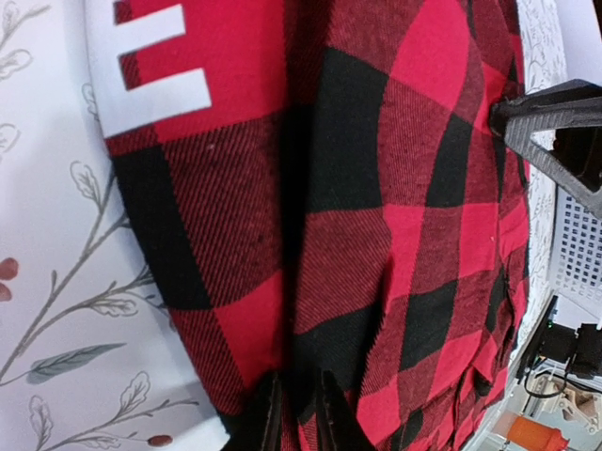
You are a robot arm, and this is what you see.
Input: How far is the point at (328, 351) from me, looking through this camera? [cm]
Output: 9.3 cm
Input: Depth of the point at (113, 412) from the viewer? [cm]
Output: 6.9 cm
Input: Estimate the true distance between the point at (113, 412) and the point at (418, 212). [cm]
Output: 11.9 cm
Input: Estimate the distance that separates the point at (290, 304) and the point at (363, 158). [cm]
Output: 4.3 cm
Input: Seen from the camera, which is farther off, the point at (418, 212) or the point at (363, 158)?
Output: the point at (418, 212)
